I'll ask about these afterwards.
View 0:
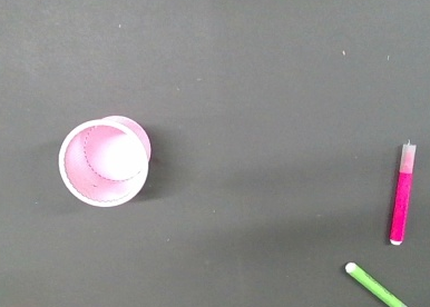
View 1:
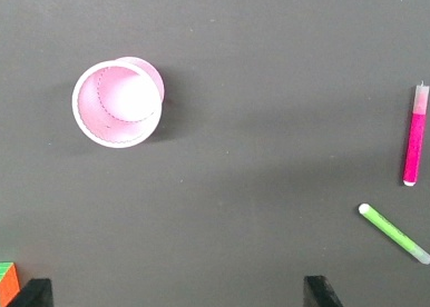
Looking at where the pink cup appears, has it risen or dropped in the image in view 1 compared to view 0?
Risen.

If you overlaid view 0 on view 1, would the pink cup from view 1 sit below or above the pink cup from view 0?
Above.

